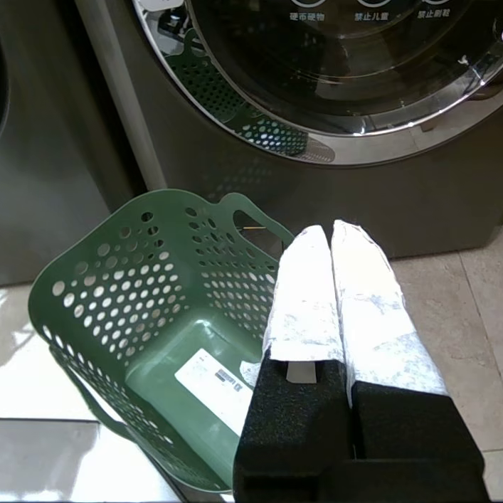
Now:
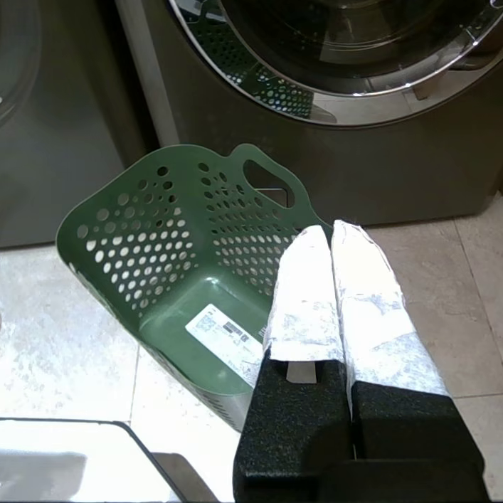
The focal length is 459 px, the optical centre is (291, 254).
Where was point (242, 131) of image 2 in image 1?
[235, 175]
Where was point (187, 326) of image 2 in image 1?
[177, 374]
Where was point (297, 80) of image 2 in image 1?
[291, 120]
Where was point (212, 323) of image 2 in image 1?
[203, 370]
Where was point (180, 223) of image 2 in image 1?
[167, 266]
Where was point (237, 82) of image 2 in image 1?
[226, 123]
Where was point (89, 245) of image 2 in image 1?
[67, 301]
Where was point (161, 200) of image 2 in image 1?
[145, 245]
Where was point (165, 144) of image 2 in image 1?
[151, 187]
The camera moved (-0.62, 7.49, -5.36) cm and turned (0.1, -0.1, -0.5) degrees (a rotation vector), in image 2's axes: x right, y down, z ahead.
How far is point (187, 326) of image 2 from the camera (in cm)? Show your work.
Match in image 1: (177, 374)
Lens distortion: small
With the camera's turn undone = (177, 374) rotated by (-0.1, 0.1, 0.5) degrees = (177, 374)
Disparity in y = 374 − 326 = 48 px
Pixels from centre = 374 − 254 = 120 px
Depth = (focal length × move down − pixels from centre × move ahead) ÷ disparity = (459 × 7.49 − 120 × (-5.36)) ÷ 48 = (3437.91 − (-643.2)) ÷ 48 = 4081.11 ÷ 48 = 85.0 cm
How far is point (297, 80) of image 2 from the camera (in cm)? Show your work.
Match in image 1: (291, 120)
Lens distortion: small
With the camera's turn undone = (291, 120) rotated by (-0.1, 0.1, 0.5) degrees = (293, 121)
Disparity in y = 121 − 80 = 41 px
Pixels from centre = 121 − 254 = -133 px
Depth = (focal length × move down − pixels from centre × move ahead) ÷ disparity = (459 × 7.49 − (-133) × (-5.36)) ÷ 41 = (3437.91 − 712.88) ÷ 41 = 2725.03 ÷ 41 = 66.5 cm
